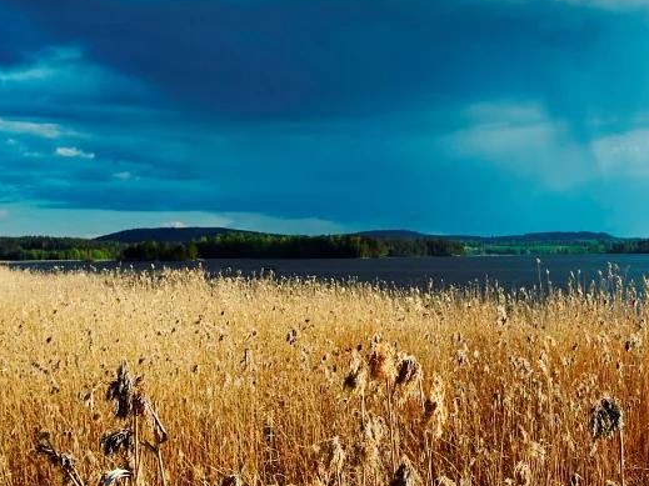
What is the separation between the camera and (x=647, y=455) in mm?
4759

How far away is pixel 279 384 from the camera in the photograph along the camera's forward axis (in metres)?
6.09

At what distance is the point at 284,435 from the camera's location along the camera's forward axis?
5054mm

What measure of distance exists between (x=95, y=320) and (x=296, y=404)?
496cm

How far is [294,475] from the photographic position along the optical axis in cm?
467

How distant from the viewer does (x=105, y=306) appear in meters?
11.9

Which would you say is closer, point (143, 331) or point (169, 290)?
point (143, 331)

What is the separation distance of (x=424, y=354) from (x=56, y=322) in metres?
5.01

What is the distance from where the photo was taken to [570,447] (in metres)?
3.68

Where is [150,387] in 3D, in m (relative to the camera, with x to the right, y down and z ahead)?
(-1.40, 1.19, 5.83)

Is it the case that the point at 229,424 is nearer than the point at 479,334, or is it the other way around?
the point at 229,424

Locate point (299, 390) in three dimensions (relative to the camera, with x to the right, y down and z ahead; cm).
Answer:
(-20, 122, 583)

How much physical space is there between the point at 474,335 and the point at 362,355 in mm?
6456

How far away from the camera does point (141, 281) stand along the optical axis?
22.9 meters

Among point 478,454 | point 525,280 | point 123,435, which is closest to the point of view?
point 123,435

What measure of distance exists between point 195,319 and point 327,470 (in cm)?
724

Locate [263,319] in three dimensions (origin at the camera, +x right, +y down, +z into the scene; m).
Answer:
(-0.88, 1.15, 10.56)

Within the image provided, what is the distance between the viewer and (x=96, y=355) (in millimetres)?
7191

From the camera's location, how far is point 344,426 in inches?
179

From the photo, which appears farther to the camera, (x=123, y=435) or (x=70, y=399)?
(x=70, y=399)

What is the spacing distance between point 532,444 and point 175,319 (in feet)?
22.8

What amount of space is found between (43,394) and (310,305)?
7.06 meters

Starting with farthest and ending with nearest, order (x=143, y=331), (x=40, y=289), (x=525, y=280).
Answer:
(x=525, y=280), (x=40, y=289), (x=143, y=331)
